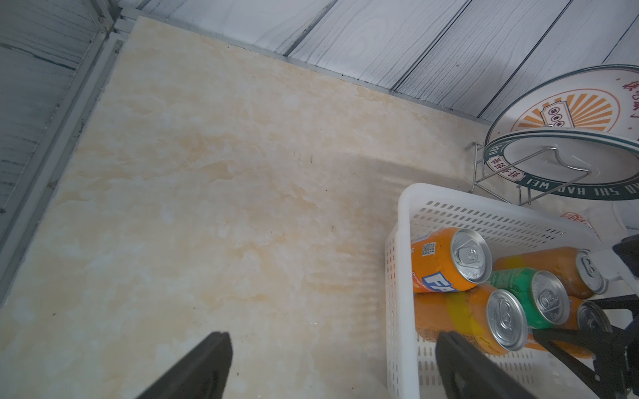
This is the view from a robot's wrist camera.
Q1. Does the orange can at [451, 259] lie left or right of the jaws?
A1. right

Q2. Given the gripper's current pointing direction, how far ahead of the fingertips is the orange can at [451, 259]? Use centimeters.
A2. 11.3

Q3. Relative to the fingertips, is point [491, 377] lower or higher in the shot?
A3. lower

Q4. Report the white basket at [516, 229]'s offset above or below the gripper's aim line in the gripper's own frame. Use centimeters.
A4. 8.5 down

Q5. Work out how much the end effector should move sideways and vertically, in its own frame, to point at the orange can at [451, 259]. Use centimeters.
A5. 12.4 right / 5.4 down

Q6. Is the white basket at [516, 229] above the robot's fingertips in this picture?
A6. yes

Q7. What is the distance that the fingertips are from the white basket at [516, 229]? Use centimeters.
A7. 36.1

